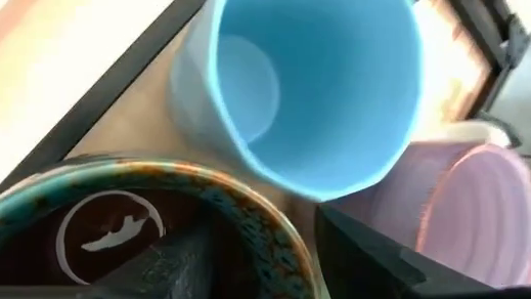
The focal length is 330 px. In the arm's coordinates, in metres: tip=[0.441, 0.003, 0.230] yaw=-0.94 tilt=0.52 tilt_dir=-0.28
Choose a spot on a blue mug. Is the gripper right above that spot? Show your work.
Blue mug: pixel (295, 80)
Going straight down, the gripper lands at: (146, 167)
Offset right in the picture: about 0.053 m
Offset up in the picture: about 0.059 m
Picture right, in the arm's axes = (cos(yaw), sin(yaw)) = (cos(-0.94), sin(-0.94)) = (0.590, -0.808)
Picture up, in the arm's axes = (-sin(yaw), cos(yaw)) = (0.808, 0.590)
Move = offset right * picture right + offset up * picture up = 0.053 * (0.590, -0.808) + 0.059 * (0.808, 0.590) = (0.079, -0.008) m
Target = tip + move = (0.441, 0.003) + (0.079, -0.008) = (0.520, -0.005) m
Distance to move = sqrt(0.079^2 + (-0.008)^2) = 0.079 m
Lined up (within 0.02 m)? 0.079 >= 0.02, so no
